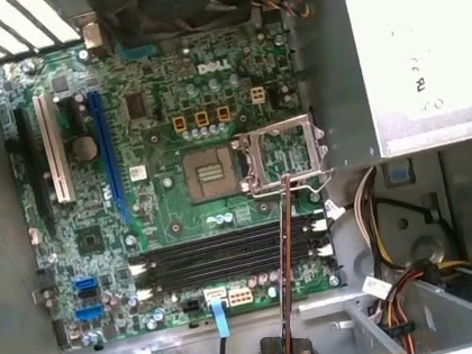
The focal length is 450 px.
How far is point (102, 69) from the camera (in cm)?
36.1
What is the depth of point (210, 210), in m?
0.37
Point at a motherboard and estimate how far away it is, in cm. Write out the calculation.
Pixel: (150, 153)
Edges: (24, 210), (324, 147)
Span in the image = sqrt((324 - 24)^2 + (210 - 147)^2) = 307 px
Actual span ≈ 25.1 cm
Depth = focal length * actual span / span in the image = 450 * 25.1 / 307 = 36.8 cm
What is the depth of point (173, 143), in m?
0.37
